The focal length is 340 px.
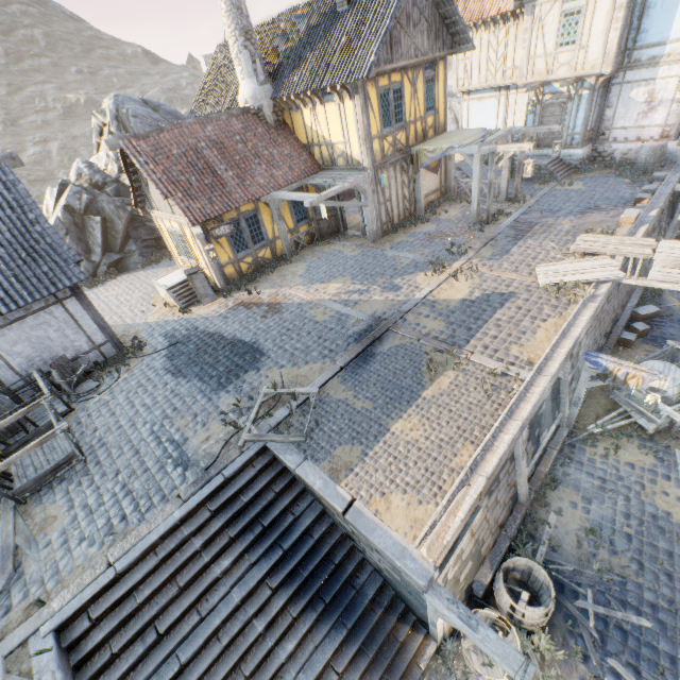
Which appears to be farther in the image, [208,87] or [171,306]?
[208,87]

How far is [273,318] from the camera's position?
11.8 m

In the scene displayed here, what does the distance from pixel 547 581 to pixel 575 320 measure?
6.00 metres

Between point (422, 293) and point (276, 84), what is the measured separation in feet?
36.1

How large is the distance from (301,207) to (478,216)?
7777 mm

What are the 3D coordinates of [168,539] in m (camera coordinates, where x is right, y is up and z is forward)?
(-3.27, -3.79, 6.47)

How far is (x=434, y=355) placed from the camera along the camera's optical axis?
8.84 m

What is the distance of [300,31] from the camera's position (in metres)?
14.0

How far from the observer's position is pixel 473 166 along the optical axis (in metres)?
13.4

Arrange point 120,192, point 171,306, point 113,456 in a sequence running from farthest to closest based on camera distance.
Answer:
1. point 120,192
2. point 171,306
3. point 113,456

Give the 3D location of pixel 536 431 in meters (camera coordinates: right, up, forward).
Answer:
(4.79, -2.24, 8.30)

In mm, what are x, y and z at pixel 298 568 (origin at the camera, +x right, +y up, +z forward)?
(-842, -4596, 6824)

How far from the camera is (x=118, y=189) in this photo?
1817 cm

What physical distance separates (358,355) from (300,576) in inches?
204

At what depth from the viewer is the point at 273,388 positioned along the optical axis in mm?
8539

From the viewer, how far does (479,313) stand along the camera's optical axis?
9.77 meters

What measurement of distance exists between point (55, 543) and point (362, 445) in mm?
6324

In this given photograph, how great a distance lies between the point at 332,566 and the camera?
6.91 metres

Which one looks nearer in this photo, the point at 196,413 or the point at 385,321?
the point at 196,413

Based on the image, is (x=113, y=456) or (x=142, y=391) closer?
(x=113, y=456)

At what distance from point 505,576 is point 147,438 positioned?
8892 mm

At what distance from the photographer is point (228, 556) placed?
6.57 meters

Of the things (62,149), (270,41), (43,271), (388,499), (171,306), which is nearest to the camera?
(388,499)
